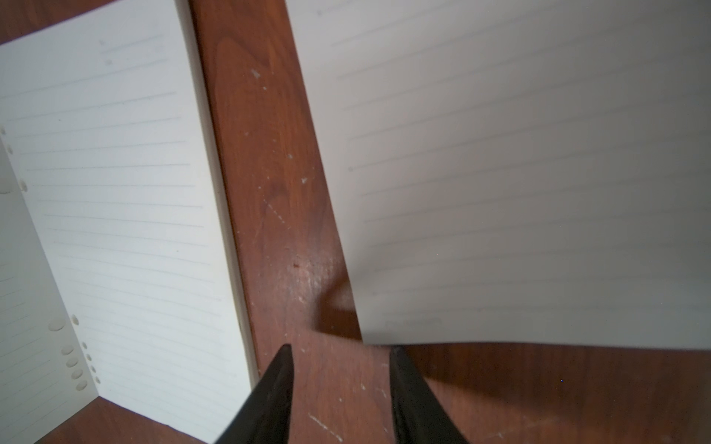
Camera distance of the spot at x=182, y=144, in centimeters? Roughly 9.7 centimeters.
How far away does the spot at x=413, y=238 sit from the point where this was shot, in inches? Around 3.1 inches.
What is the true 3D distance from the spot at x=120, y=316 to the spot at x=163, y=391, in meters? 0.052 meters or so.
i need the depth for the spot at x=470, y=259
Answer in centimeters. Roughly 7.5 centimeters from the viewpoint.
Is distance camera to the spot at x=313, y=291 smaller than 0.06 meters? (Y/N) N.
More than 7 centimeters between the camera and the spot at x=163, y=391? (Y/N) Y.
